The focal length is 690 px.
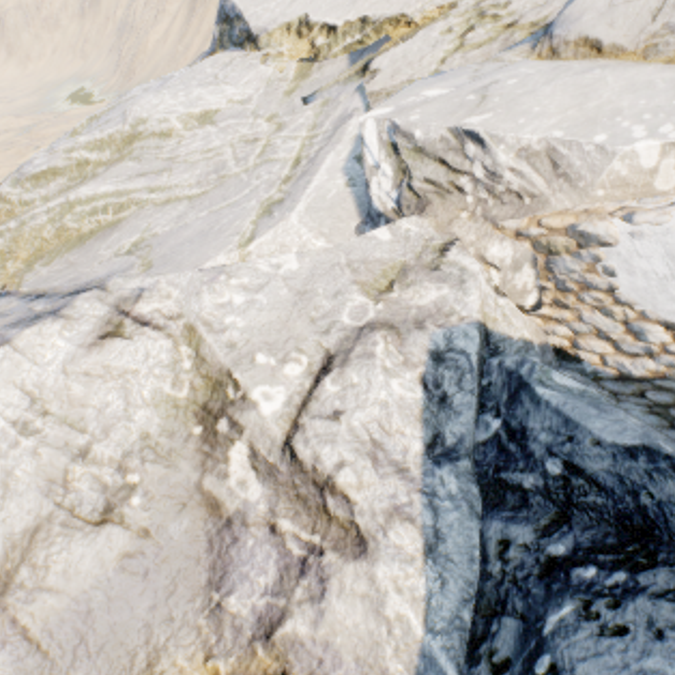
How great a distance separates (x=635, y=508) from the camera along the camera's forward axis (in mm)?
4985

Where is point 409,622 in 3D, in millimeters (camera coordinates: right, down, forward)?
(543, 1961, 5349)

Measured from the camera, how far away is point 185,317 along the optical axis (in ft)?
22.2

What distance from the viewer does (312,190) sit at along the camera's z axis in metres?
9.85

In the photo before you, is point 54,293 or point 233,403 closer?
point 233,403

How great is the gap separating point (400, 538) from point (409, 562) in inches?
6.9

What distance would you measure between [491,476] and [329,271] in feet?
8.15

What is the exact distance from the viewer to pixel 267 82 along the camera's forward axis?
13361 mm

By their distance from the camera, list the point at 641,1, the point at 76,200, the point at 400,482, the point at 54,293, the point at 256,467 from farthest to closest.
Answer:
the point at 76,200
the point at 641,1
the point at 54,293
the point at 256,467
the point at 400,482

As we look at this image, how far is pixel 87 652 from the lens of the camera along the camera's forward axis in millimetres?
6238

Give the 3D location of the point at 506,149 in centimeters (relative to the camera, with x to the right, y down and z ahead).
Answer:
(170, -191, 659)

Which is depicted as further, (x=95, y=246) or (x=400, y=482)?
(x=95, y=246)

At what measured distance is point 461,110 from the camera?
279 inches

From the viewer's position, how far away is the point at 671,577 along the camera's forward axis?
466cm

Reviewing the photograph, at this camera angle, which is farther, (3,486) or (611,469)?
(3,486)

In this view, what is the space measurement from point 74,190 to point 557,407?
11.6 meters

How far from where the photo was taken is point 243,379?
6.36m

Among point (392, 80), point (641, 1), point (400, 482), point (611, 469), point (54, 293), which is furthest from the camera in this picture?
point (392, 80)

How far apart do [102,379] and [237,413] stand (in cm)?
133

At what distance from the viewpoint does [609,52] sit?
8055 mm

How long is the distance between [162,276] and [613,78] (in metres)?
5.32

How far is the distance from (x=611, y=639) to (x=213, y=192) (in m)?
9.11

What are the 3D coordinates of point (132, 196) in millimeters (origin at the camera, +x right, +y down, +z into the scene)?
(-3756, -2684, 12786)
